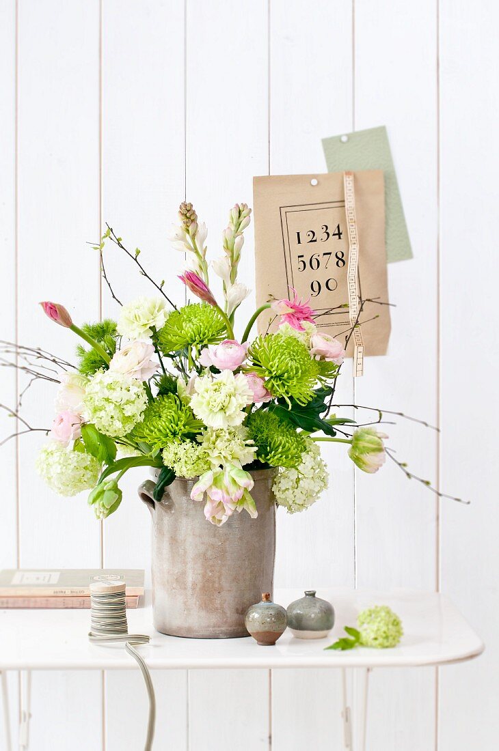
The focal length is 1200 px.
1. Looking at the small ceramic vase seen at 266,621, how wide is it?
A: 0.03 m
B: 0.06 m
B: 0.06 m
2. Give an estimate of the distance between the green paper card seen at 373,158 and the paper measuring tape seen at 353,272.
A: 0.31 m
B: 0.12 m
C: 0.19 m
C: 0.19 m
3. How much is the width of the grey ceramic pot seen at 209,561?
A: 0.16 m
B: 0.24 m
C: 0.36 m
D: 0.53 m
A: 0.16 m
